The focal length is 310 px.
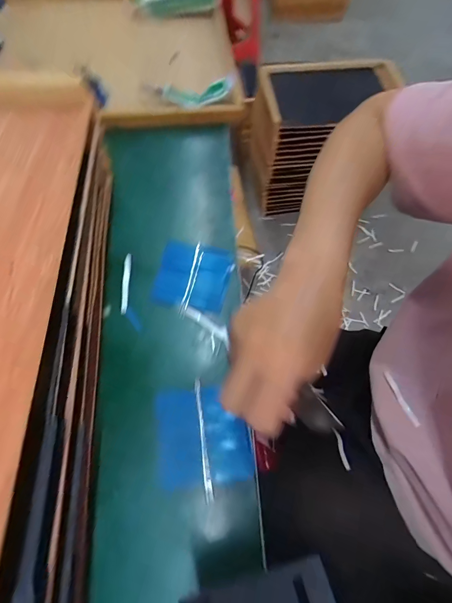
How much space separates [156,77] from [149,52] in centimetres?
3.5

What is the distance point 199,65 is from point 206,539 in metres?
0.627

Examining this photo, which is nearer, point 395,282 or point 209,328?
point 209,328

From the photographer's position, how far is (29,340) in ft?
0.631

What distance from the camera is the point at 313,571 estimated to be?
6.33 inches

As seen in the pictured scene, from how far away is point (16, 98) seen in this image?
277mm

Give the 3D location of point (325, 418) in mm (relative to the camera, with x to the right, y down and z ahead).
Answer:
(60, 70, 189)

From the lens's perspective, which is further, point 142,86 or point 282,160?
point 282,160

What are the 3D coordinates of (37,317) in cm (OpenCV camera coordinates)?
(-11.9, 1.0, 19.8)

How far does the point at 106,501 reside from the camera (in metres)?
0.240

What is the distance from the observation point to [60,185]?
0.247 meters

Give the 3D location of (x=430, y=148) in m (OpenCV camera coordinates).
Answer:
(0.158, -0.118, 0.244)

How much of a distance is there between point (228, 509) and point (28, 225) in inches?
10.27

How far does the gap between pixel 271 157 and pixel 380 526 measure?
1.057 m

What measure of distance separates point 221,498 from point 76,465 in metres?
0.112

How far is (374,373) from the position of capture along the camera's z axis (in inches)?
13.18

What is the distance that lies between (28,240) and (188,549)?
0.255 meters

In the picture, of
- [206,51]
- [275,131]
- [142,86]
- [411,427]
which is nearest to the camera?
[411,427]

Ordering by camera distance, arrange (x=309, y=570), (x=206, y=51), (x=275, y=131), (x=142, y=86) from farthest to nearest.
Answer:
(x=275, y=131) → (x=206, y=51) → (x=142, y=86) → (x=309, y=570)

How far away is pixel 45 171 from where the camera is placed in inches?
10.09

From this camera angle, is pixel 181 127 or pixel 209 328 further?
pixel 181 127

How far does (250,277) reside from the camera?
1141 mm

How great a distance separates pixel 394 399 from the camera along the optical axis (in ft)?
1.023
